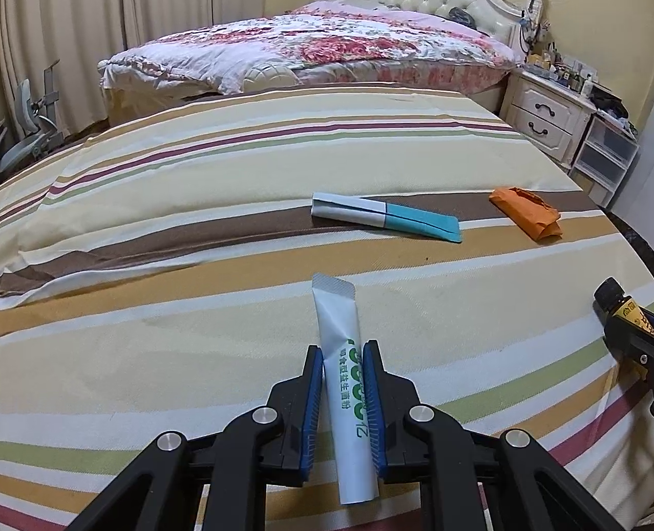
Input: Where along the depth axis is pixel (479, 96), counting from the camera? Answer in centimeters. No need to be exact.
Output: 121
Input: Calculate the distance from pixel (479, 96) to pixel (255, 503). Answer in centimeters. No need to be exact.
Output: 162
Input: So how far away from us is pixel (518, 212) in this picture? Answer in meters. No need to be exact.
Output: 0.19
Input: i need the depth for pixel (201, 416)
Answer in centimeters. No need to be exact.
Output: 11
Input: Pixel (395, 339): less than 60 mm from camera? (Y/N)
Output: N.
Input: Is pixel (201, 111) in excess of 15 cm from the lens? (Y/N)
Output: Y.
